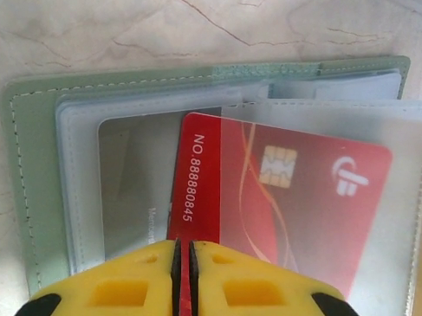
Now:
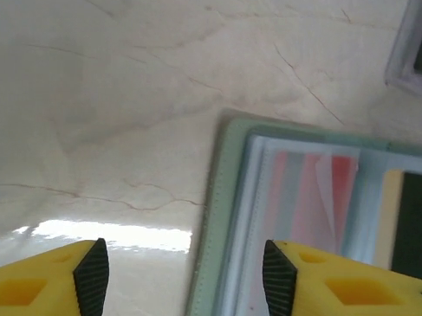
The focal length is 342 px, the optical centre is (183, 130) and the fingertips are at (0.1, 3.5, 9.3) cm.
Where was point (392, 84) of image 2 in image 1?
out of view
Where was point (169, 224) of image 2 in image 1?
out of view
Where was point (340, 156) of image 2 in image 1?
[235, 101]
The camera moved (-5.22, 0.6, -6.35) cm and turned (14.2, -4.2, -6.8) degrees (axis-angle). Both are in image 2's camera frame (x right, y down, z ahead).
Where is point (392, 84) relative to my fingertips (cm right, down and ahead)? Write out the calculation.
Match in image 1: out of view, so can't triangulate
Depth by eye ≈ 18.3 cm
Right of the camera = (x − centre x) × depth / focal length = (392 − 183) × 18.3 / 342 = 11.2 cm
Down from the camera = (y − centre y) × depth / focal length = (84 − 130) × 18.3 / 342 = -2.5 cm
From the fingertips = (right, down, depth) − fingertips = (11.2, -2.5, 18.3) − (0.1, 3.5, 9.3) = (11.1, -6.0, 9.0) cm
Between the fingers? no
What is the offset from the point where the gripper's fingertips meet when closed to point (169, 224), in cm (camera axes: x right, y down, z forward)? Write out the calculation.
Match in image 1: out of view, so can't triangulate
Depth by eye ≈ 14.5 cm
Right of the camera = (x − centre x) × depth / focal length = (169 − 183) × 14.5 / 342 = -0.6 cm
Down from the camera = (y − centre y) × depth / focal length = (224 − 130) × 14.5 / 342 = 4.0 cm
From the fingertips = (right, down, depth) − fingertips = (-0.6, 4.0, 14.5) − (0.1, 3.5, 9.3) = (-0.7, 0.5, 5.2) cm
Between the fingers? no
